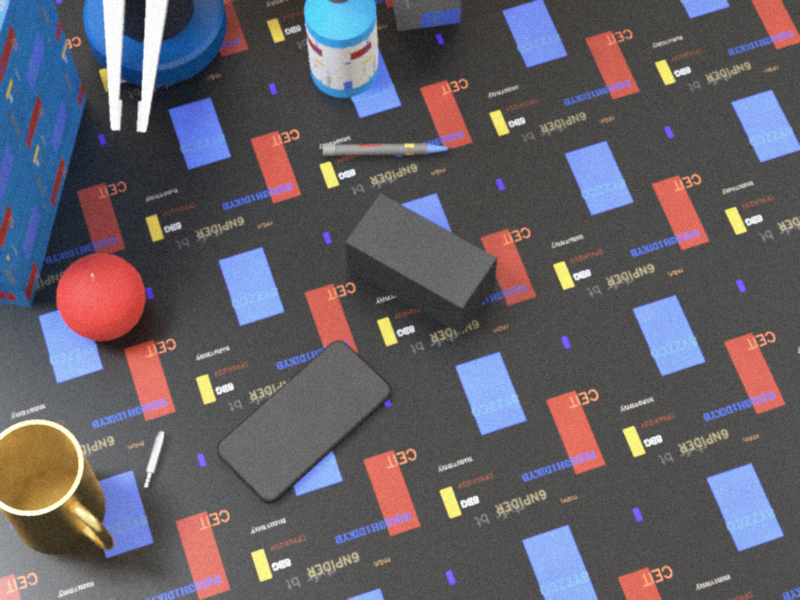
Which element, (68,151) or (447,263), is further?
(68,151)

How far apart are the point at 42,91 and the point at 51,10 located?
72 millimetres

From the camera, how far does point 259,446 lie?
154.6cm

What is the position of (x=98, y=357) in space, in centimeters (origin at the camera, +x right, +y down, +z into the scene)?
(-27.4, 5.2, 159.3)

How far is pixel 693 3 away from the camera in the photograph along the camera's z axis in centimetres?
174.4

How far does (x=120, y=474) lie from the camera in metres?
1.55

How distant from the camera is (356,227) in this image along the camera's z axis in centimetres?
158.0

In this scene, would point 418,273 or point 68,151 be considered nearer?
point 418,273

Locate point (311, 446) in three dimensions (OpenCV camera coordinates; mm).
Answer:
(-78, 129, 1546)

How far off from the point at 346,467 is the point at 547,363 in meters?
0.21

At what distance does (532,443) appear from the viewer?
5.094 ft

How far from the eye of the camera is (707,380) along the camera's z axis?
1.58 m

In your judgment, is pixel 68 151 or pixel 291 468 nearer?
pixel 291 468

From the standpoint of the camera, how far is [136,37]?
168.5 cm

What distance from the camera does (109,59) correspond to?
130.6cm

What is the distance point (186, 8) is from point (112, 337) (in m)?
0.34

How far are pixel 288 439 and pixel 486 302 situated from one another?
224mm
